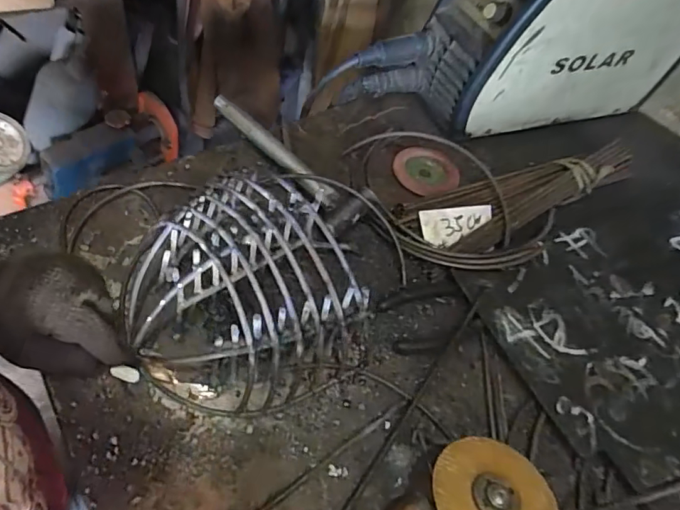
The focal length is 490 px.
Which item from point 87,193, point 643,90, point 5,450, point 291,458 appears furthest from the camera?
point 643,90

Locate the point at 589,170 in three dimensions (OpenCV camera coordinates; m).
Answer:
(0.305, -0.110, 0.657)

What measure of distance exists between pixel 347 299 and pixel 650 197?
0.493 metres

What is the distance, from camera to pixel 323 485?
16.61 inches

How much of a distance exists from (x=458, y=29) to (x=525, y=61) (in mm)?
91

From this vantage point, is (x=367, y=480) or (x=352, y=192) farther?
(x=352, y=192)

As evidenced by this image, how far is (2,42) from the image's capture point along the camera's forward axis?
1.406m

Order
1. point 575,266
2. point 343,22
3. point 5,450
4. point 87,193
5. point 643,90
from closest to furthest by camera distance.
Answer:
point 5,450, point 87,193, point 575,266, point 643,90, point 343,22

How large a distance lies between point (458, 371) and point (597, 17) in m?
0.432

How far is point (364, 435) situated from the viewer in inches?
17.81

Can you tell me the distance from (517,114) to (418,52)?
15.9 cm

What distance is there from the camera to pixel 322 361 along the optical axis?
475mm

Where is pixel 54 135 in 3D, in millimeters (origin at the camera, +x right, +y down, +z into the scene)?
(-742, -308, 1133)

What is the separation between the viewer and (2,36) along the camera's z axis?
1404mm

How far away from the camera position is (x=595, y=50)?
63.3 cm

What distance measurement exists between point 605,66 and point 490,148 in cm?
17.1

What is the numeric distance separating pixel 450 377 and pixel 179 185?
1.138 ft

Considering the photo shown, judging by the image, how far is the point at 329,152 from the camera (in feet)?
2.107

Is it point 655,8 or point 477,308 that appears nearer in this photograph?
point 477,308

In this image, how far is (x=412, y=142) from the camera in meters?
0.666

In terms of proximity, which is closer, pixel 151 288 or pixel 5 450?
pixel 5 450

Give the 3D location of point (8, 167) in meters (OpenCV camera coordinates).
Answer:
(-0.859, -0.222, 1.122)

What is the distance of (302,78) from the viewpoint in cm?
143.9
